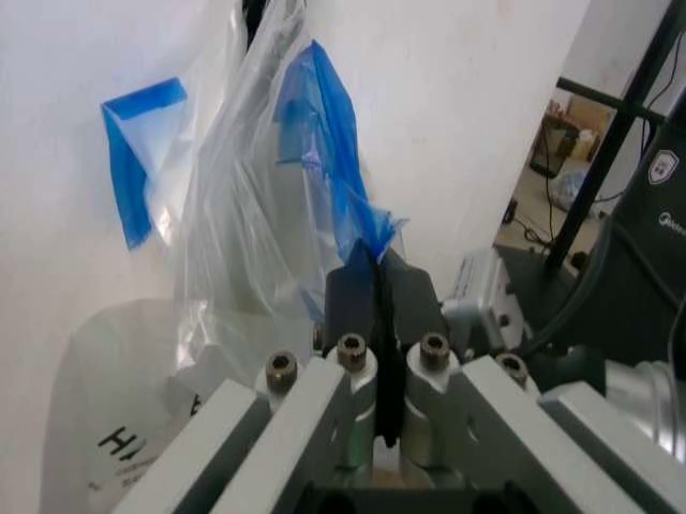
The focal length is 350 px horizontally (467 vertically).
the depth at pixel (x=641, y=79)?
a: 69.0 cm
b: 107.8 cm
b
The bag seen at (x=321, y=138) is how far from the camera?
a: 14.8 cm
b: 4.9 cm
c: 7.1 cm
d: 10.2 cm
a
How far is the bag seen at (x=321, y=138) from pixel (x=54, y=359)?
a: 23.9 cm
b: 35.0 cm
b
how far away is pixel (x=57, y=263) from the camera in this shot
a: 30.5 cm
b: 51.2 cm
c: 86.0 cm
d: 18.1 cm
a
